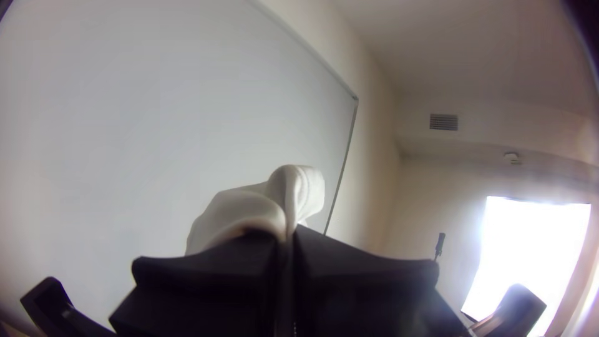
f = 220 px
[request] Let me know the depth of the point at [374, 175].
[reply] 139.0 cm
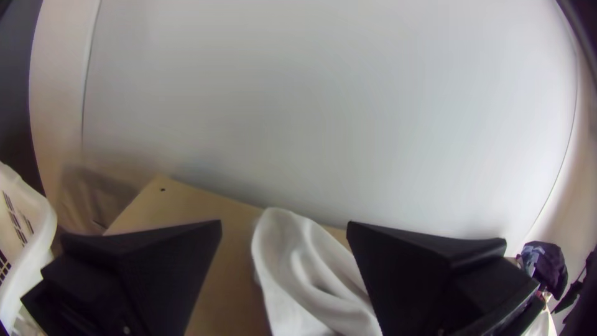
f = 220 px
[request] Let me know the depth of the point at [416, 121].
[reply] 32.2 cm
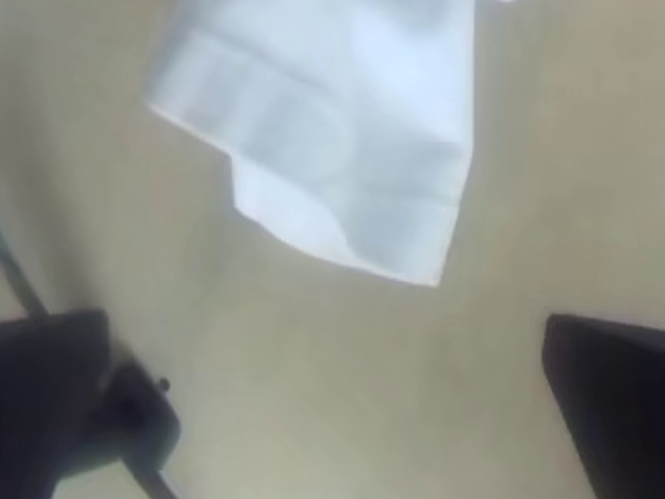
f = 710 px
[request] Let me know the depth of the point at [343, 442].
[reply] 25.0 cm
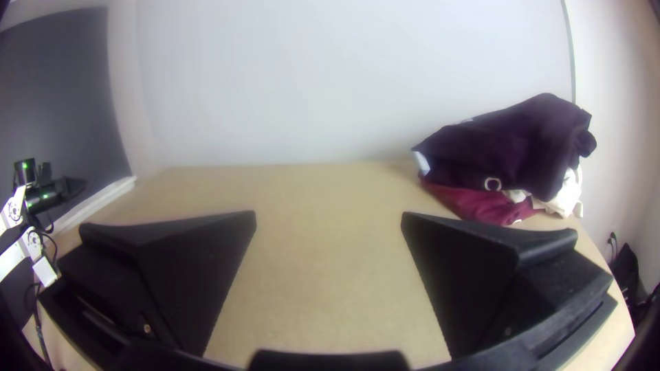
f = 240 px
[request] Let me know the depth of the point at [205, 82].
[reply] 77.1 cm
